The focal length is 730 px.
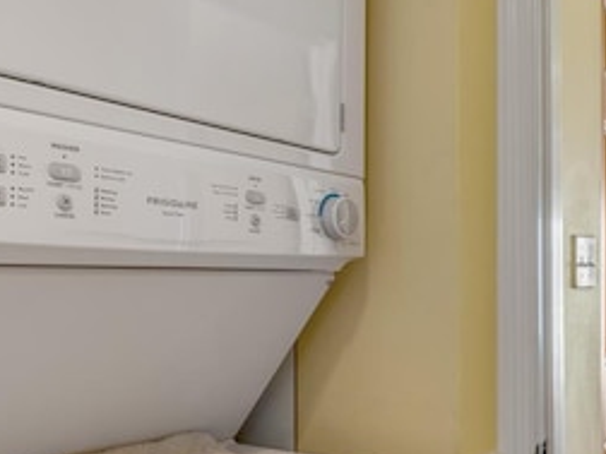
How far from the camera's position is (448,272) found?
1.10 meters

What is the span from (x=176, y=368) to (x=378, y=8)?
2.11 ft

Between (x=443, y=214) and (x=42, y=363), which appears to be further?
(x=443, y=214)

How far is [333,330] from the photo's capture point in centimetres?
122

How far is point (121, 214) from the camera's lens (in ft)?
2.77

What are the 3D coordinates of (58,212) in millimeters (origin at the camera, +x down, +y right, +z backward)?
(-11, -230, -795)

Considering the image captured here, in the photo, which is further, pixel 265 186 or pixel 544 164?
pixel 544 164

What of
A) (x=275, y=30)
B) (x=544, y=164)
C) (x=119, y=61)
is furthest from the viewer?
(x=544, y=164)

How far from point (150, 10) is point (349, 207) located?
0.38 metres

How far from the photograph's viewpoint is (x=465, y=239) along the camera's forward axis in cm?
113

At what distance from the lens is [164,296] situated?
3.19 ft

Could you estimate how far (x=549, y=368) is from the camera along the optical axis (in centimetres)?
121

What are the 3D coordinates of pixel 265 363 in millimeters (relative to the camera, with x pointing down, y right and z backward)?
(219, -54, -1186)

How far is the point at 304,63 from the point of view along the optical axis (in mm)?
1055

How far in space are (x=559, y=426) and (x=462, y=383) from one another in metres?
0.28

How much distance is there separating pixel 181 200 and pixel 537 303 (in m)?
0.63

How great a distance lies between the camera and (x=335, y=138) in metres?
1.10

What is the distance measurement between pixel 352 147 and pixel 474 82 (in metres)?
0.24

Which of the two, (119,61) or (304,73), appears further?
(304,73)

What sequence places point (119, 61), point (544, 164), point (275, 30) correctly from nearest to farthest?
point (119, 61), point (275, 30), point (544, 164)

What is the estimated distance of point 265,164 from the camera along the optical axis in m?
1.00

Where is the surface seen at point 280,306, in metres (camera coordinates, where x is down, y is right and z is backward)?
(0.12, -0.03, -1.12)

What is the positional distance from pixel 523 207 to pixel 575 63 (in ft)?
1.79
